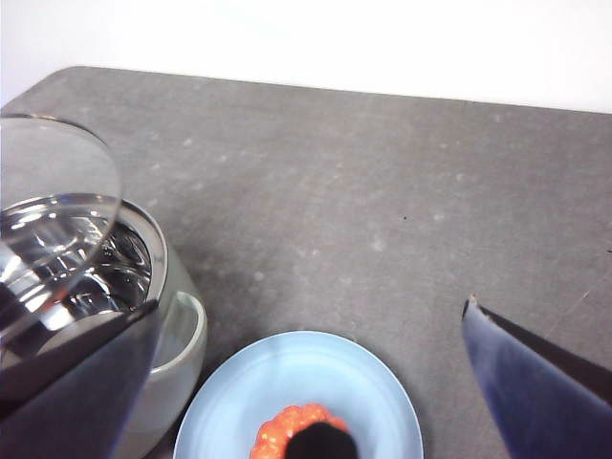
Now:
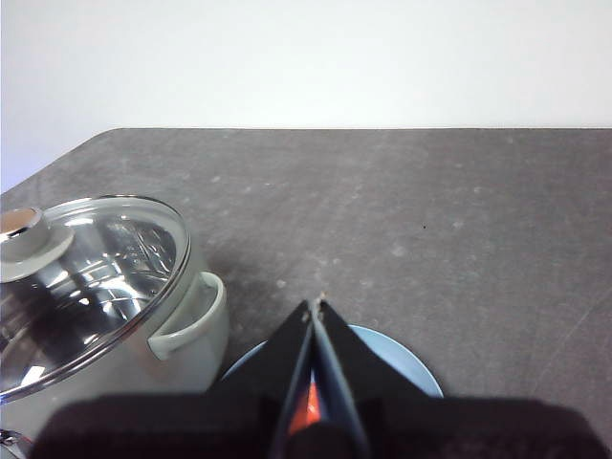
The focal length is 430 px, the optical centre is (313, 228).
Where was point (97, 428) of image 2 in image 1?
on the gripper
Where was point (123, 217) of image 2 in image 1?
[91, 214]
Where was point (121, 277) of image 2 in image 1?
[91, 269]
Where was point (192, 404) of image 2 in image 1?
on the gripper
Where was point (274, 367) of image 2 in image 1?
on the gripper
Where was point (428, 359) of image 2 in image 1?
[403, 367]
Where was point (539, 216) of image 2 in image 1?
[519, 213]
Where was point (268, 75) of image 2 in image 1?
[245, 22]
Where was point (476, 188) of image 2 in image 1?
[459, 175]
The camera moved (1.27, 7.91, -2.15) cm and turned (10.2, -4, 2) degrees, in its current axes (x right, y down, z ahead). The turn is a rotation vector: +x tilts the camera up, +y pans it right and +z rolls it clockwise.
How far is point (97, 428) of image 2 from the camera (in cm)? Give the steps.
In image 1: it moves with the camera, so can't triangulate
Depth by eye ≈ 5.2 cm
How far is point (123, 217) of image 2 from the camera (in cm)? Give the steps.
In image 1: (91, 214)
Lens distortion: small
Corrected for the turn = (91, 214) rotated by (-10.2, 4, -2) degrees = (127, 297)
Parallax in y = 297 − 217 = 80 px
Pixels from centre = 297 − 228 = 69 px
Depth = (focal length × move down − pixels from centre × move ahead) ÷ parallax = (430 × 7.91 − 69 × (-2.15)) ÷ 80 = (3401.3 − (-148.35)) ÷ 80 = 3549.65 ÷ 80 = 44.4 cm
